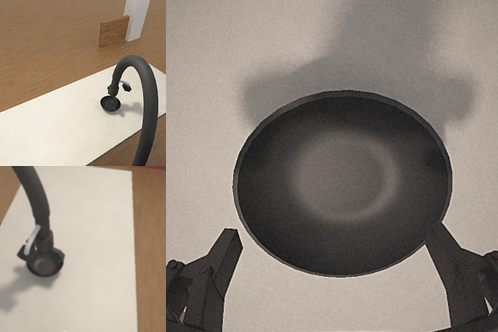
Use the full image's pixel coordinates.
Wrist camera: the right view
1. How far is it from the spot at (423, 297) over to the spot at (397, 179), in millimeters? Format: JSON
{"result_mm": 178}
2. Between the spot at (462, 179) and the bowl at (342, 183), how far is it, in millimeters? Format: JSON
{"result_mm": 95}
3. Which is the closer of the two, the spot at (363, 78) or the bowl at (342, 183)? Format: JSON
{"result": "spot at (363, 78)"}
